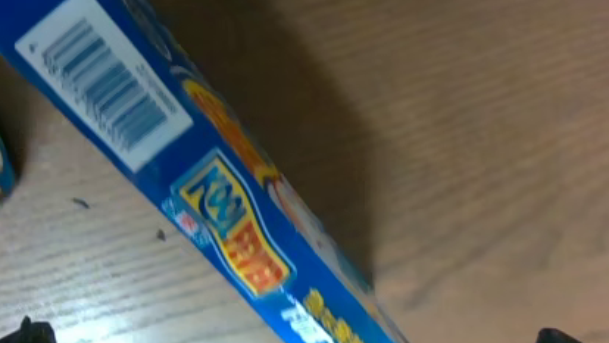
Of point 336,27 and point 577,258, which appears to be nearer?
point 336,27

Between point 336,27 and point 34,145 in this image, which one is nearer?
point 34,145

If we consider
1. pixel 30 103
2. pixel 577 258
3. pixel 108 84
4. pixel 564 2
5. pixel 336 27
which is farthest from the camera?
pixel 577 258

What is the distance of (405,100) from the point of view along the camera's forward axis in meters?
0.22

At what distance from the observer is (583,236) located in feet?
0.84

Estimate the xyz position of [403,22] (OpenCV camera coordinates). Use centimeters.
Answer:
(4.4, -6.6, 21.6)

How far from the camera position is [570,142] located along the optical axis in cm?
24.5

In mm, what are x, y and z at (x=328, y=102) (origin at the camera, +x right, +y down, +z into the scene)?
(11, -30, 214)

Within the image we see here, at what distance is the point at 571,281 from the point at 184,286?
0.20 meters

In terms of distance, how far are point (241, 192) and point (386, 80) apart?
0.430 feet

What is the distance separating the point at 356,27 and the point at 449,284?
0.439 ft

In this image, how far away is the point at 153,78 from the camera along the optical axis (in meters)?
0.10

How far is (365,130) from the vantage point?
219 mm

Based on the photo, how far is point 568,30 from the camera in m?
0.23

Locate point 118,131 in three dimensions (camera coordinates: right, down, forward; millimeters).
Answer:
(-39, -8, 99)

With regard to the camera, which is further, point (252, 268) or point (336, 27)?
point (336, 27)

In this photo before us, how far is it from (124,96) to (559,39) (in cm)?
21.6

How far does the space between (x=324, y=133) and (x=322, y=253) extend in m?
0.10

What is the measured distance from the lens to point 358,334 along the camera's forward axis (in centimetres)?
11.7

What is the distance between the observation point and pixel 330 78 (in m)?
0.21

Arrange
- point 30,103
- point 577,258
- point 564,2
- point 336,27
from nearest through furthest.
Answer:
1. point 30,103
2. point 336,27
3. point 564,2
4. point 577,258

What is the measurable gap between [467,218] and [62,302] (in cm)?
19.1

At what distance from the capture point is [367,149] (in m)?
0.22
